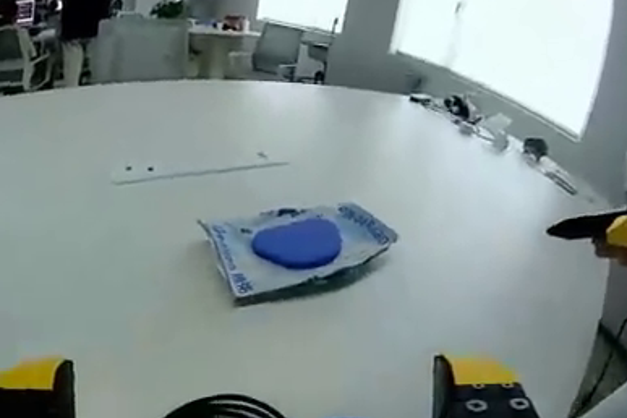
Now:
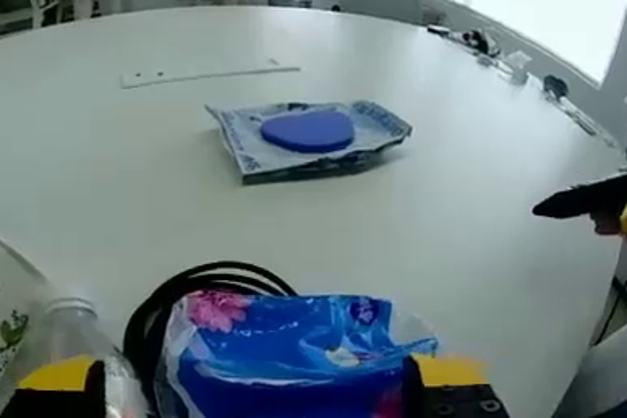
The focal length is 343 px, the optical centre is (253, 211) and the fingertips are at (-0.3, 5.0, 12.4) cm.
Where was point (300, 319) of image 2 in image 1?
out of view
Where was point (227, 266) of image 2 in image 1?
[224, 398]
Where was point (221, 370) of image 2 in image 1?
out of view
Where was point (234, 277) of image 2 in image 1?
[230, 407]
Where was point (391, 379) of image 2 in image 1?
out of view
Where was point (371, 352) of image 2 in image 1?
out of view
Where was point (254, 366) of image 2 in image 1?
out of view
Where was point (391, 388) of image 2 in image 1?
out of view
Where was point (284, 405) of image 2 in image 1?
out of view
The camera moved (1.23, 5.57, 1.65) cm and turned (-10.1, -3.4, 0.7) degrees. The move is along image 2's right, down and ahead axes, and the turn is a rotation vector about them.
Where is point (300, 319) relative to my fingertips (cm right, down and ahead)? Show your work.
Match in image 1: out of view, so can't triangulate
Depth: about 18.1 cm
Right of the camera: about 2.6 cm
Down from the camera: about 6.0 cm
From the fingertips = (right, down, depth) - fingertips = (2.6, 6.0, 18.1) - (-0.3, 5.0, 12.4) = (2.9, 1.0, 5.7) cm
Between the fingers? no
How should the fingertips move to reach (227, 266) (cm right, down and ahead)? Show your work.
Match in image 1: (224, 398)
Lens distortion: too large to triangulate
Depth: about 21.3 cm
Right of the camera = (x - centre x) * depth / focal length = (227 - 253) * 21.3 / 343 = -1.6 cm
Down from the camera = (y - centre y) * depth / focal length = (266 - 211) * 21.3 / 343 = 3.4 cm
From the fingertips = (right, down, depth) - fingertips = (-1.6, 3.4, 21.3) - (-0.3, 5.0, 12.4) = (-1.3, -1.6, 8.9) cm
Between the fingers? no
